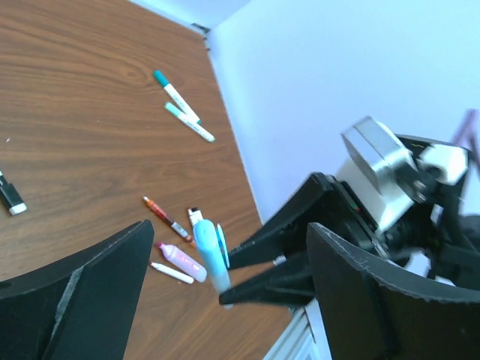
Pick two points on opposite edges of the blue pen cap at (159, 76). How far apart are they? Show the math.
True size ≈ 3.1 cm
Endpoints: (154, 71), (166, 85)
Size in pixels = √((166 − 154)² + (85 − 71)²) = 18 px
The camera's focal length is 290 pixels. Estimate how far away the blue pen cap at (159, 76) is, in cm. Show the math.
Depth = focal length × true size ÷ size in pixels = 290 × 3.1 ÷ 18 = 49.9 cm
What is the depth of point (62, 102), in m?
0.370
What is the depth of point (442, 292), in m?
0.064
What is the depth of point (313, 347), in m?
0.695
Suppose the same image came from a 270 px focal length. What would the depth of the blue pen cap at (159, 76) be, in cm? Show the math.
Depth = focal length × true size ÷ size in pixels = 270 × 3.1 ÷ 18 = 46.5 cm
